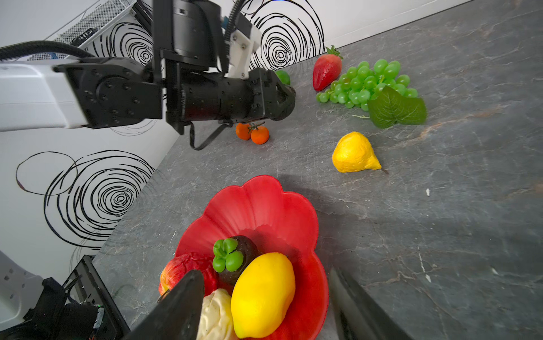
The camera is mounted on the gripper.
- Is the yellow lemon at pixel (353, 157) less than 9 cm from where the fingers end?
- No.
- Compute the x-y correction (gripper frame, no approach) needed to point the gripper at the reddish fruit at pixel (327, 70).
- Right by 13.8 cm; up by 8.0 cm.
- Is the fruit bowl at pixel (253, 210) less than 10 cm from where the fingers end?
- No.
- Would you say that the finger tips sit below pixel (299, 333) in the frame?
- No.
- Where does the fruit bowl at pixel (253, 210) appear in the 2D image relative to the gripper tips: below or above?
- Above.
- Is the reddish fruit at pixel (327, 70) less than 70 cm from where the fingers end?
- Yes.
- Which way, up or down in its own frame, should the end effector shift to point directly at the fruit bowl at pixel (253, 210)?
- Down.
